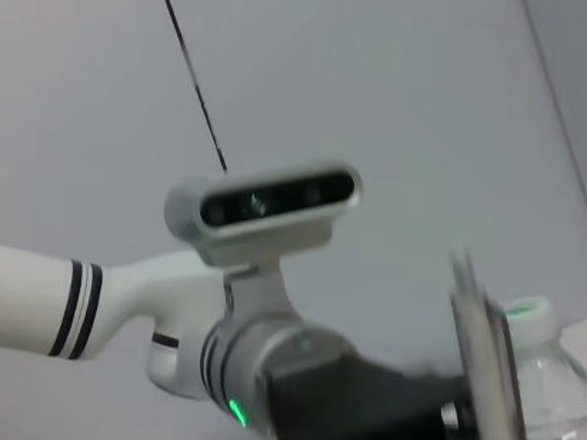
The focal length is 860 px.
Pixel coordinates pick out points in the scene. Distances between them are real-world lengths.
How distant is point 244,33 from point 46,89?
0.200m

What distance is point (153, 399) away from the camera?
878mm

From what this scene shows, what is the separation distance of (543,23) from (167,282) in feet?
1.717

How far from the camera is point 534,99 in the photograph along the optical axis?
0.913 meters

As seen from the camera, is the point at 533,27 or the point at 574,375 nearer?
the point at 574,375

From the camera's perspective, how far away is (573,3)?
0.815 m

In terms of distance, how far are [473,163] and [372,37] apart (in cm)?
17.2

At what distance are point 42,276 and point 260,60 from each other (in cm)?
41.1

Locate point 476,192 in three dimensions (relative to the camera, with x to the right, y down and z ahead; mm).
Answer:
(195, -30, 918)

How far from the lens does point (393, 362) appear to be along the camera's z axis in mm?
930

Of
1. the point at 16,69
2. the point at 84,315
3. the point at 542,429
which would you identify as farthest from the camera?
the point at 16,69

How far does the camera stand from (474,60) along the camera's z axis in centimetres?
90.0

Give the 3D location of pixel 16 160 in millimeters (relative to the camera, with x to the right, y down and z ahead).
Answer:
(-264, -57, 838)

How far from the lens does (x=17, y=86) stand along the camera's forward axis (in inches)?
32.75

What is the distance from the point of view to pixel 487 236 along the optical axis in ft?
3.035

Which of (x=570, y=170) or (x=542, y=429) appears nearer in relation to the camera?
(x=542, y=429)

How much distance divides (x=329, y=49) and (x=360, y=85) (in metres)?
0.049

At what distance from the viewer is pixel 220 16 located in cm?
86.3

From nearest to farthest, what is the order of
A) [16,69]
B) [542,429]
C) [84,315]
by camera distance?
[542,429] → [84,315] → [16,69]

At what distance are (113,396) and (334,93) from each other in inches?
14.74

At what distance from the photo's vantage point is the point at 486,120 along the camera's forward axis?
0.910 metres

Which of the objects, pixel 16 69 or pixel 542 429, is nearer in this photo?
pixel 542 429

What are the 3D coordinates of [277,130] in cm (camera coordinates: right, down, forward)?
(-1.6, -9.2, 88.4)
